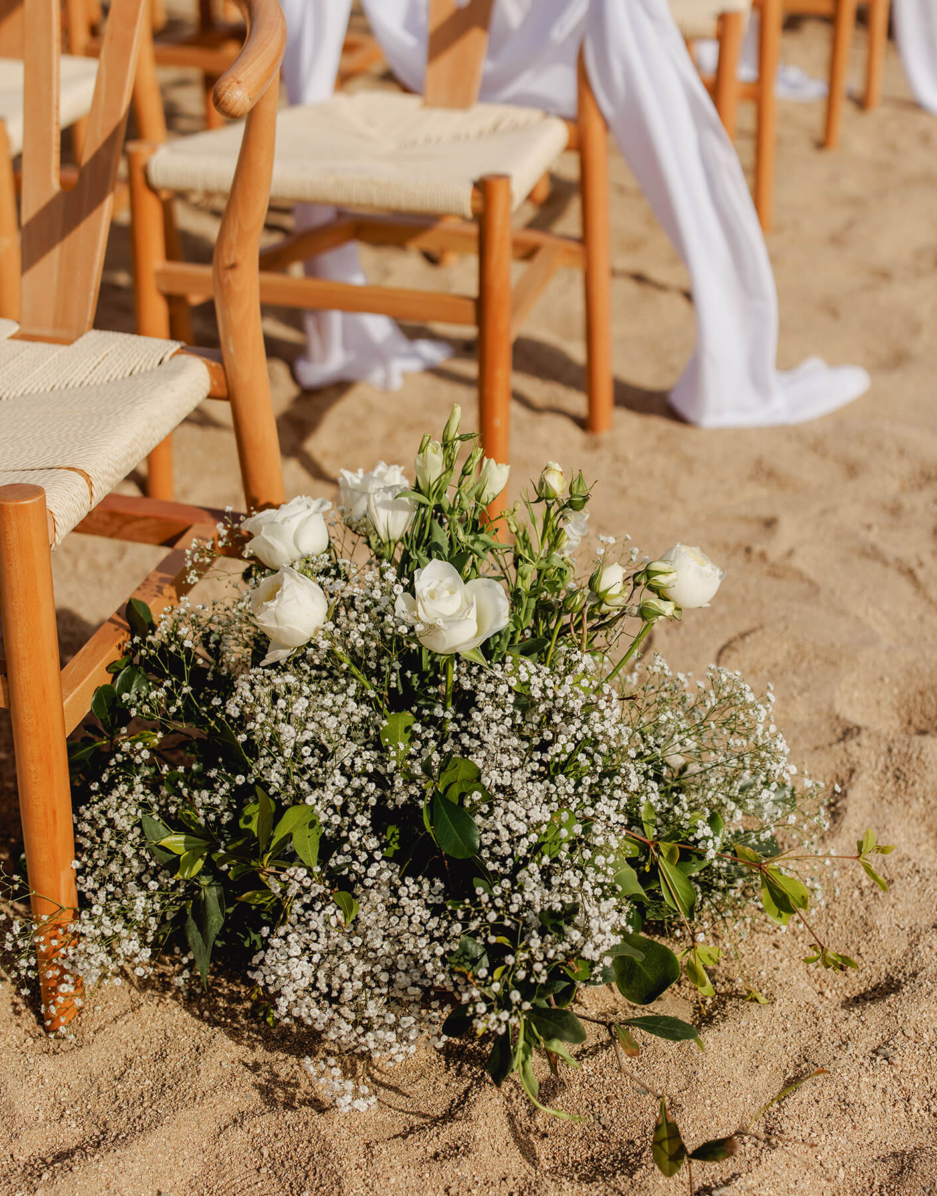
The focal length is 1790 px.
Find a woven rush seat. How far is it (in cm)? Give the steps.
Position in the image: (377, 152)
Edges: (147, 167), (564, 145)
Size in pixels = √((564 − 147)² + (167 − 145)²) = 418 px
Actual size ≈ 49.5 cm
Distance from the camera = focal length × actual size ÷ size in pixels = 1790 × 49.5 ÷ 418 = 212.0 cm
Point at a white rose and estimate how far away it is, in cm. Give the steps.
Position in the image: (454, 609)
Edges: (399, 597), (506, 620)
Size in pixels = √((506 − 399)² + (620 − 597)²) = 109 px
Actual size ≈ 8.5 cm
Distance from the camera = focal length × actual size ÷ size in pixels = 1790 × 8.5 ÷ 109 = 139.6 cm
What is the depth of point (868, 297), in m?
2.86
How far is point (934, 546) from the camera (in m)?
2.17
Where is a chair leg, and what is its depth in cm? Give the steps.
Position in the image: (595, 255)
Edges: (581, 54), (602, 430)
Size in pixels = √((602 − 581)² + (430 − 54)²) = 377 px
Actual size ≈ 49.1 cm
Distance from the camera = focal length × actual size ÷ size in pixels = 1790 × 49.1 ÷ 377 = 233.1 cm
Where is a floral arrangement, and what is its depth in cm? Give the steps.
Position in the image: (434, 779)
Edges: (76, 761), (883, 850)
Size in pixels = √((883 − 76)² + (850 − 761)²) = 812 px
Actual size ≈ 67.7 cm
Distance from the camera = focal length × actual size ÷ size in pixels = 1790 × 67.7 ÷ 812 = 149.2 cm
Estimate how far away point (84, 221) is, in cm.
175.8
